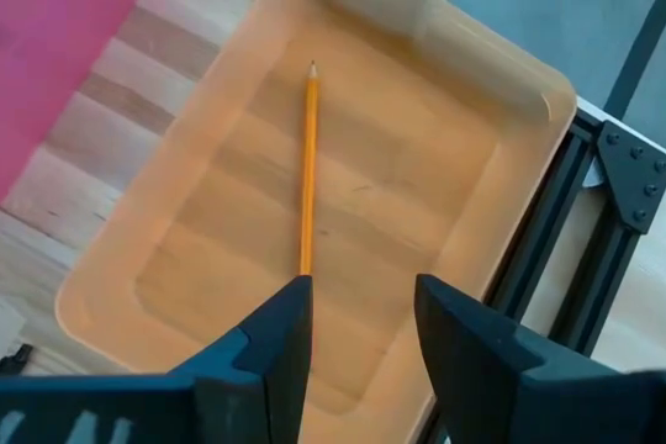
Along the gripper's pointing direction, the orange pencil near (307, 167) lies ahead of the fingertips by 17.0 cm.
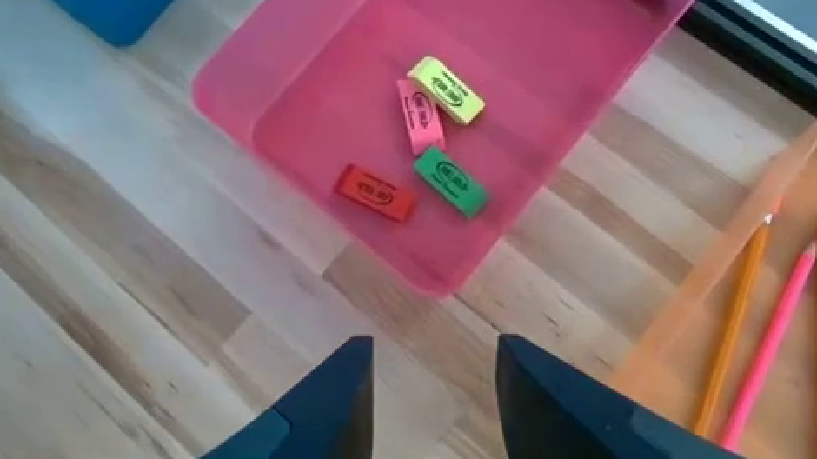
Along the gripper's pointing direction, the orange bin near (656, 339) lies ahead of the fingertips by 20.1 cm.
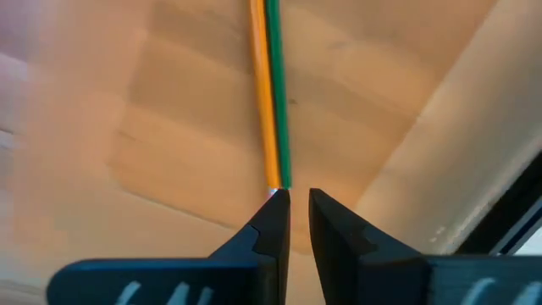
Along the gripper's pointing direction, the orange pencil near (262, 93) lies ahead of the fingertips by 6.6 cm.
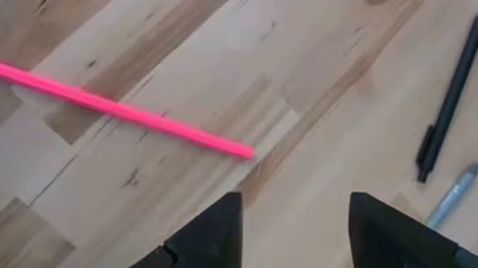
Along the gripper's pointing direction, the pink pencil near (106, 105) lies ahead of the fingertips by 13.8 cm.
